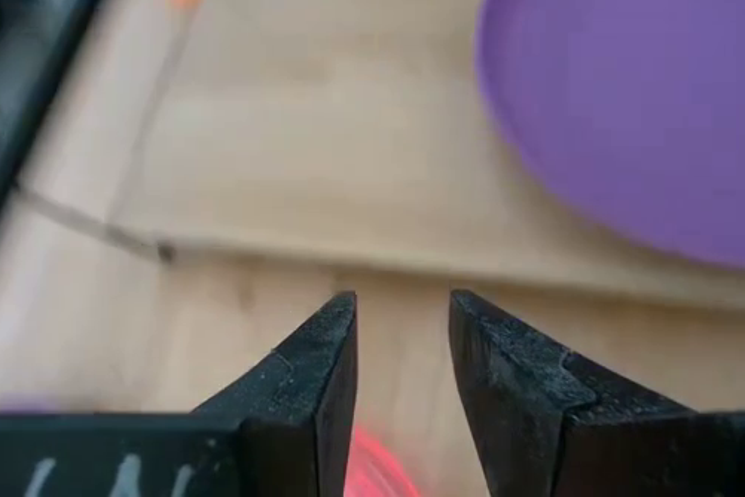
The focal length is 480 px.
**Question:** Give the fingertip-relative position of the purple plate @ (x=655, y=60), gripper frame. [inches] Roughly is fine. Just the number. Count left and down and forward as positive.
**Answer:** (-5, -2, 5)

